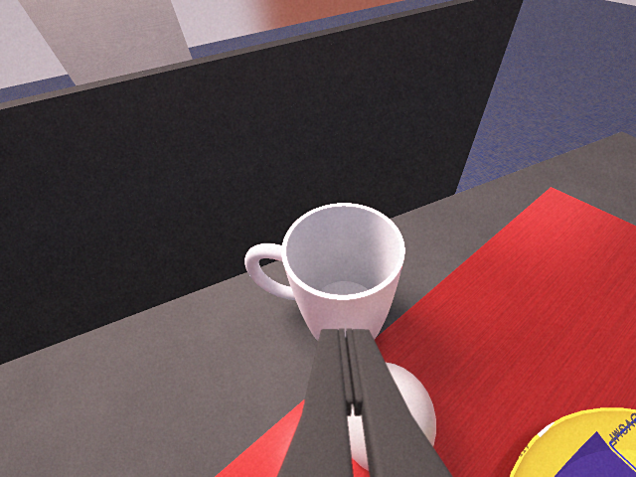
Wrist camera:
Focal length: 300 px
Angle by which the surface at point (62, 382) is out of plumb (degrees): 90
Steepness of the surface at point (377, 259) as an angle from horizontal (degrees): 87
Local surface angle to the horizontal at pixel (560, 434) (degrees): 30
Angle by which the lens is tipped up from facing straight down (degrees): 41
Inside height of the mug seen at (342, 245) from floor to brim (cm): 8.7
